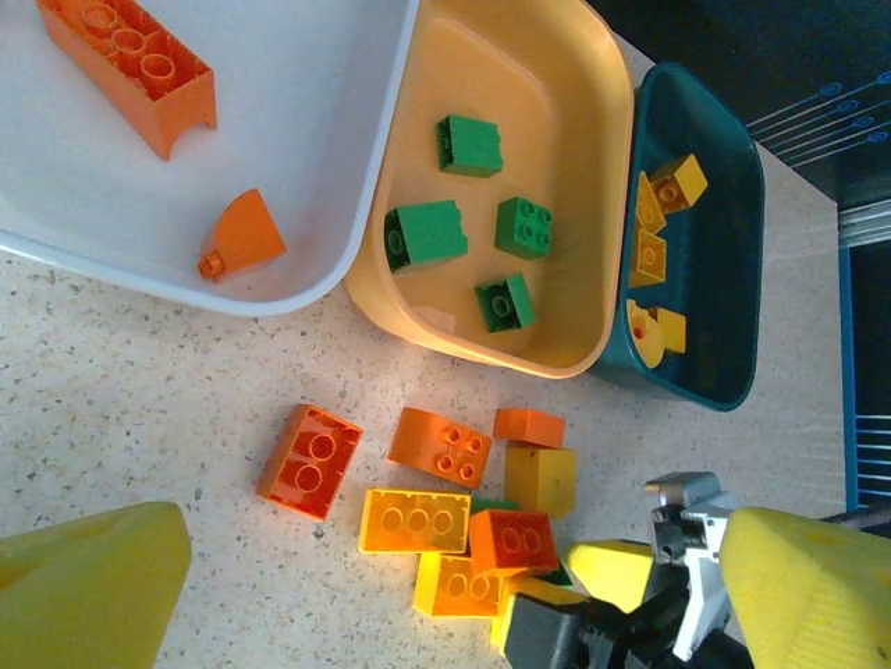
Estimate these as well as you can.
When the teal tray at (724, 278) is dragged toward the photo's centre, which side of it leads, right or left?
Answer: left
A card covers exactly one half of the image, right or left. Which half must it be if the part of the teal tray at (724, 278) is hidden?
Answer: right
